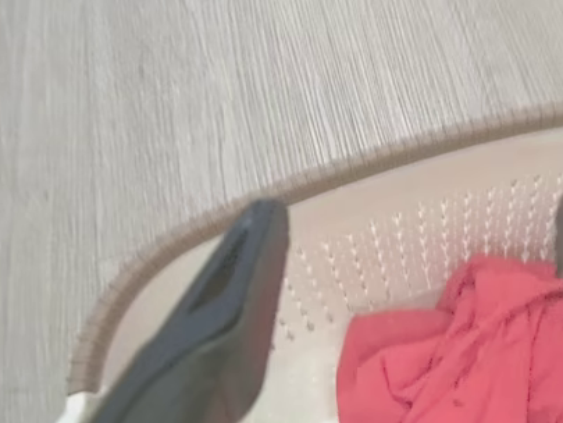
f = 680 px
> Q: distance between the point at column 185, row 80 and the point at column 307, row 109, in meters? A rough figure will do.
My estimate is 0.10 m.
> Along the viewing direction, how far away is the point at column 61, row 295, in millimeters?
Its depth is about 475 mm.
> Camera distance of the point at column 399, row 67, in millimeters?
Somewhere near 492 mm.
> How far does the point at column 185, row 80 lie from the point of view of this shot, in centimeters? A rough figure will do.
52 cm, roughly.
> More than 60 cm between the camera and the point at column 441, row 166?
No
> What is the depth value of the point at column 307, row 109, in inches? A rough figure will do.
19 in from the camera.
